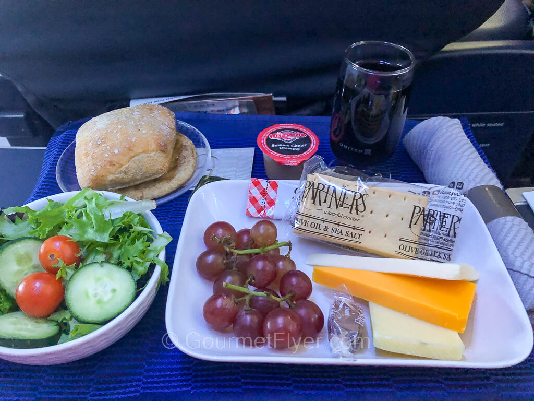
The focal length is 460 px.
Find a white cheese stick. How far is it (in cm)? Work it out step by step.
Pixel: (397, 266)
Endpoints: (307, 258), (477, 274)
Span in the image = sqrt((477 - 307)^2 + (274 - 258)^2) = 171 px
Physical span: about 9.6 cm
Depth = focal length * physical span / span in the image = 460 * 9.6 / 171 = 25.8 cm
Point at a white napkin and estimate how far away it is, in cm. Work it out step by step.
Pixel: (447, 154)
Endpoints: (413, 129), (502, 187)
Span in the image = sqrt((502 - 413)^2 + (187 - 129)^2) = 106 px
Physical span: about 7.8 cm
Depth = focal length * physical span / span in the image = 460 * 7.8 / 106 = 33.8 cm
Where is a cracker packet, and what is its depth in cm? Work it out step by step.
Pixel: (375, 213)
Endpoints: (293, 197), (459, 229)
Span in the image = sqrt((459 - 293)^2 + (229 - 197)^2) = 169 px
Physical span: about 10.3 cm
Depth = focal length * physical span / span in the image = 460 * 10.3 / 169 = 28.0 cm
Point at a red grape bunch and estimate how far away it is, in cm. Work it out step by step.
Pixel: (268, 281)
Endpoints: (209, 226), (299, 342)
Span in the image = sqrt((299 - 209)^2 + (342 - 226)^2) = 147 px
Physical span: about 8.0 cm
Depth = focal length * physical span / span in the image = 460 * 8.0 / 147 = 25.0 cm
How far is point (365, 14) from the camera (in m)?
0.395
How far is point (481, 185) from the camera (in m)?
0.314
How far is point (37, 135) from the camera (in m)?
0.461
